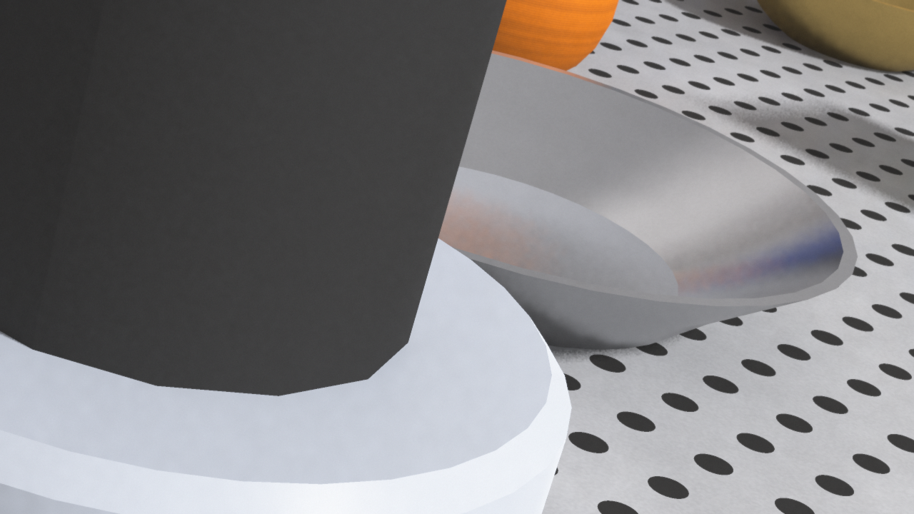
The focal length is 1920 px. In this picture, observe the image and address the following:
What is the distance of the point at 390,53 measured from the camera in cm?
22.3

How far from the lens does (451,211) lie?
0.41 metres

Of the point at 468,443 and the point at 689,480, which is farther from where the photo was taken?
the point at 689,480

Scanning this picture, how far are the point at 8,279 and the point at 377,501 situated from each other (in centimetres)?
5.2

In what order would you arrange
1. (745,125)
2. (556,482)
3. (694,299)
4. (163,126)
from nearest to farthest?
(163,126) → (556,482) → (694,299) → (745,125)

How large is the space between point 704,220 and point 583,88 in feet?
0.17

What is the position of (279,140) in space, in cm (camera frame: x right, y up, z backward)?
(-2.1, 1.4, -22.2)

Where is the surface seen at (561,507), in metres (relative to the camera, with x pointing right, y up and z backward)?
(0.017, -0.040, -0.307)

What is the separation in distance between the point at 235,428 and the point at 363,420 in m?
0.02

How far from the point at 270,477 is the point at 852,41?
0.48 meters

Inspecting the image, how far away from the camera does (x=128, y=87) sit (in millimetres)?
218

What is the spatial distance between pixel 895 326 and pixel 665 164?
6.4 centimetres

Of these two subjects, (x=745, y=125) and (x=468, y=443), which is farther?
(x=745, y=125)

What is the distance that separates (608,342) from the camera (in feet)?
1.20

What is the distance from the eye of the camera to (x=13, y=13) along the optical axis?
22.2 centimetres

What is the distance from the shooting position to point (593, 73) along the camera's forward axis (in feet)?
1.86

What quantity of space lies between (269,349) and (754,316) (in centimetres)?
19.9

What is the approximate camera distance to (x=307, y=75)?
0.719 feet

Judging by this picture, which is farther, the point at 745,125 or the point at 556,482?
the point at 745,125

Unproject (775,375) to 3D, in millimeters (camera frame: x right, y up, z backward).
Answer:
(64, -24, -384)

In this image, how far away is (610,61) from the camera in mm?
585

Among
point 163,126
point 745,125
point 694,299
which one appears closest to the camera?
point 163,126

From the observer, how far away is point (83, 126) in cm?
22.0
